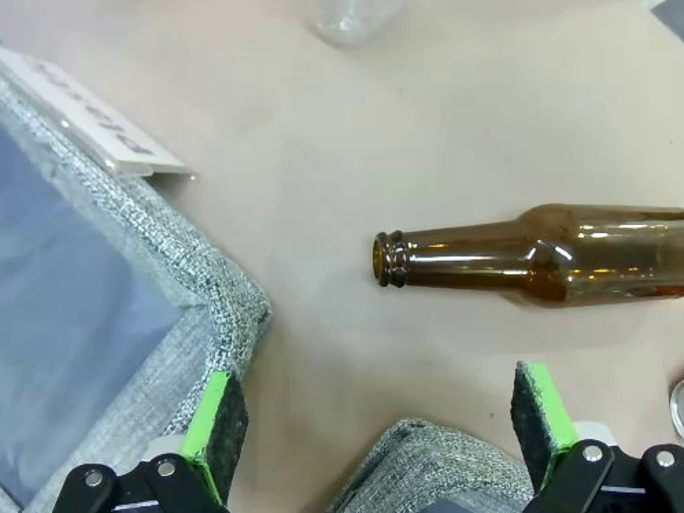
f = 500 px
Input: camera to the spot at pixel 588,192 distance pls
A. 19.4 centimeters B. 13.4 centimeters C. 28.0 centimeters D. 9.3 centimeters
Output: C
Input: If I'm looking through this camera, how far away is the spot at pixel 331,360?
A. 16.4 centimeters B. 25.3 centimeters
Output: B
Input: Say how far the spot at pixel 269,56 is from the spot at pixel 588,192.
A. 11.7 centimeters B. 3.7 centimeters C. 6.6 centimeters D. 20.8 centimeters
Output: D
